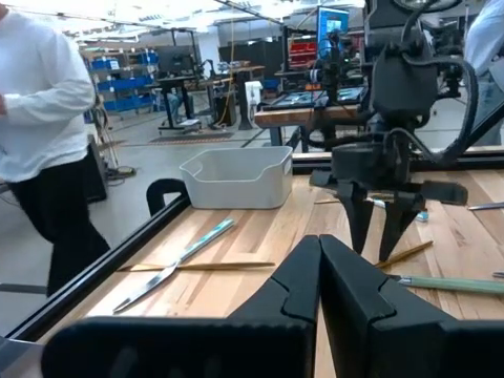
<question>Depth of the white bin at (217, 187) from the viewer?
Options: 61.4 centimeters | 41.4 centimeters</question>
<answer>61.4 centimeters</answer>
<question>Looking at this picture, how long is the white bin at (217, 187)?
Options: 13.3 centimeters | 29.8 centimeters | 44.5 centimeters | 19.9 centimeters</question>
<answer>19.9 centimeters</answer>
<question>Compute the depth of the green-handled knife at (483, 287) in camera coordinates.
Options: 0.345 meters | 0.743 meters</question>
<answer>0.345 meters</answer>
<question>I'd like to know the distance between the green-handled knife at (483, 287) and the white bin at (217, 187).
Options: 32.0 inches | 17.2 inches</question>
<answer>17.2 inches</answer>
